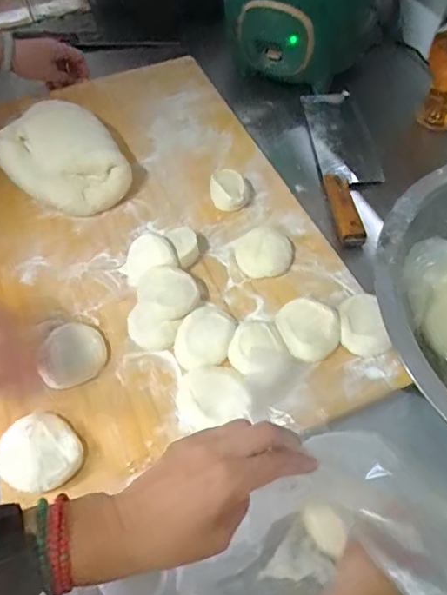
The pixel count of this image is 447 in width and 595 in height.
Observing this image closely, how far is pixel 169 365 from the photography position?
52.3 cm

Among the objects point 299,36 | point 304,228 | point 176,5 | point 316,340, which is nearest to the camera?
point 316,340

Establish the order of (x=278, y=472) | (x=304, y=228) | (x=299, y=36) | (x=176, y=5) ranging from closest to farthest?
(x=278, y=472) < (x=304, y=228) < (x=299, y=36) < (x=176, y=5)

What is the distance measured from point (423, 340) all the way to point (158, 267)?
285mm

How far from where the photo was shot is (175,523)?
0.30 metres

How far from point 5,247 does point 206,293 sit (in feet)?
0.88

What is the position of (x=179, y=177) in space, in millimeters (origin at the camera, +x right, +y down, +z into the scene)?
(-60, -165, 695)

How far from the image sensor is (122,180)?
2.156 ft

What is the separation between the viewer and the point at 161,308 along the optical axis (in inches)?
21.07

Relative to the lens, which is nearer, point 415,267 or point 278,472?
point 278,472

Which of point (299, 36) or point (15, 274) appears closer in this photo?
point (15, 274)

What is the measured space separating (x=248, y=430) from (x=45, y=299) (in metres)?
0.35

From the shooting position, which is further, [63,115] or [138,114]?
[138,114]

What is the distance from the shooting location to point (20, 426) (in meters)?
0.47

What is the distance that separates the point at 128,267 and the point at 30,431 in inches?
8.13

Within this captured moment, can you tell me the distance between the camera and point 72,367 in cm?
51.9

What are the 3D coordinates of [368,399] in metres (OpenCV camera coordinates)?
(0.144, 0.102, 0.499)

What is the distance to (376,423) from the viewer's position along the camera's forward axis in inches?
18.92

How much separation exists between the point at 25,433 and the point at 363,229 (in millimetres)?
442

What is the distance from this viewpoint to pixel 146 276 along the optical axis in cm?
55.9

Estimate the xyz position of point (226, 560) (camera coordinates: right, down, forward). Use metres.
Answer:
(0.003, 0.209, 0.404)

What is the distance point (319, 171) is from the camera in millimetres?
712

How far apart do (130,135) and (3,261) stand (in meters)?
0.26
